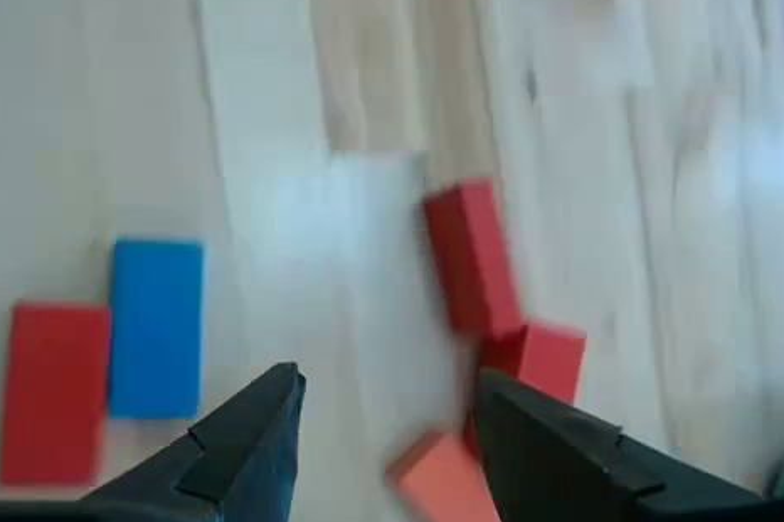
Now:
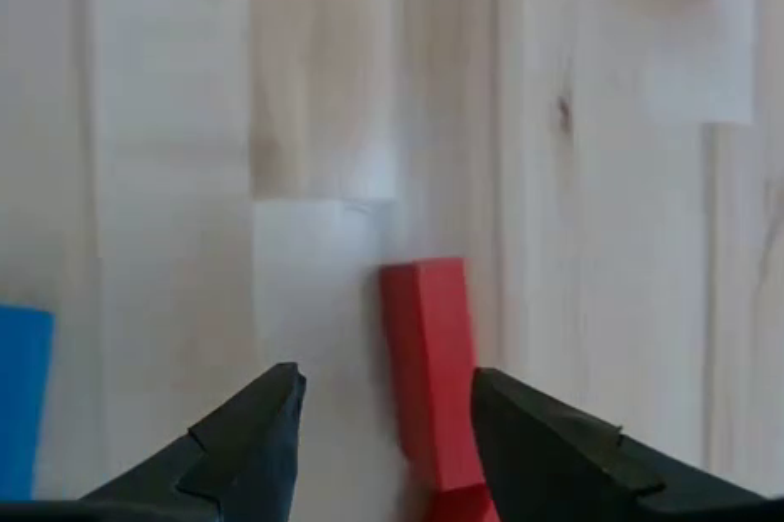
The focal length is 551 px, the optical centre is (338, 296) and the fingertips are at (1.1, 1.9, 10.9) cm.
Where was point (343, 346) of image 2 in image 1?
[401, 256]
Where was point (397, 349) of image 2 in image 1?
[443, 252]
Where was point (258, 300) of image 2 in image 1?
[340, 227]
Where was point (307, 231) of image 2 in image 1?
[369, 175]
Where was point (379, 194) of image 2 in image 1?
[416, 147]
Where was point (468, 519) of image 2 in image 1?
[512, 357]
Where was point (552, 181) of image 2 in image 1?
[529, 132]
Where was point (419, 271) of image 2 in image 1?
[462, 188]
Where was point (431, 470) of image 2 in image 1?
[482, 326]
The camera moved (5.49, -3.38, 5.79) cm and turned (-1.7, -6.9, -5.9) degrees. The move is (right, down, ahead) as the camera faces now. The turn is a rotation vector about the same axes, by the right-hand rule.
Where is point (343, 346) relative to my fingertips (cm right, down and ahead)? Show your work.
In image 1: (401, 256)
Lens distortion: small
Corrected for the turn = (401, 256) rotated by (1.7, 6.9, 5.9) degrees = (474, 249)
Disparity in x = 474 − 343 = 131 px
Pixels from centre = 474 − 338 = 136 px
Depth = (focal length × move right − pixels from centre × move ahead) / disparity = (551 × 5.49 − 136 × 5.79) / 131 = (3024.99 − 787.44) / 131 = 2237.55 / 131 = 17.1 cm
Right of the camera = (x − centre x) × depth / focal length = (343 − 338) × 17.1 / 551 = 0.2 cm
Down from the camera = (y − centre y) × depth / focal length = (346 − 296) × 17.1 / 551 = 1.6 cm
From the fingertips = (right, down, depth) − fingertips = (0.2, 1.6, 17.1) − (1.1, 1.9, 10.9) = (-0.9, -0.3, 6.2) cm
Between the fingers? no
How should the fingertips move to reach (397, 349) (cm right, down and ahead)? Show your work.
In image 1: (443, 252)
Lens distortion: small
Corrected for the turn = (443, 252) rotated by (1.7, 6.9, 5.9) degrees = (519, 249)
Disparity in x = 519 − 397 = 122 px
Pixels from centre = 519 − 338 = 181 px
Depth = (focal length × move right − pixels from centre × move ahead) / disparity = (551 × 5.49 − 181 × 5.79) / 122 = (3024.99 − 1047.99) / 122 = 1977 / 122 = 16.2 cm
Right of the camera = (x − centre x) × depth / focal length = (397 − 338) × 16.2 / 551 = 1.7 cm
Down from the camera = (y − centre y) × depth / focal length = (349 − 296) × 16.2 / 551 = 1.6 cm
From the fingertips = (right, down, depth) − fingertips = (1.7, 1.6, 16.2) − (1.1, 1.9, 10.9) = (0.6, -0.3, 5.3) cm
Between the fingers? no
